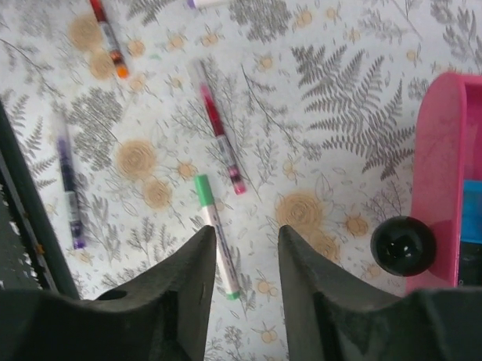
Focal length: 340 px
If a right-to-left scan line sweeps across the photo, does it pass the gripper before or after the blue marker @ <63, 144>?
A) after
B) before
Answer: B)
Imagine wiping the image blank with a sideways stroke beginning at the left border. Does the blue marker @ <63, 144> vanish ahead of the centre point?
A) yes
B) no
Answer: A)
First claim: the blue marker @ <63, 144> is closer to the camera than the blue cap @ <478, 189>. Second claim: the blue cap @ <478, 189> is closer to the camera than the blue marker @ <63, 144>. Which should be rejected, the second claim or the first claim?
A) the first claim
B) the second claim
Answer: A)
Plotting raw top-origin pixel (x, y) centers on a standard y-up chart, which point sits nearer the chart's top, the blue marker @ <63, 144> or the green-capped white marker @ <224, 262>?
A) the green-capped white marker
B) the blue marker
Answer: A)
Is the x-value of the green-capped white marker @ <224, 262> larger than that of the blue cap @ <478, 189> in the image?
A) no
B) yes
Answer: A)
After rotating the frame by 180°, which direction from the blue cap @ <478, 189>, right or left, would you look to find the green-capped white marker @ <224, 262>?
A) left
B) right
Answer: B)
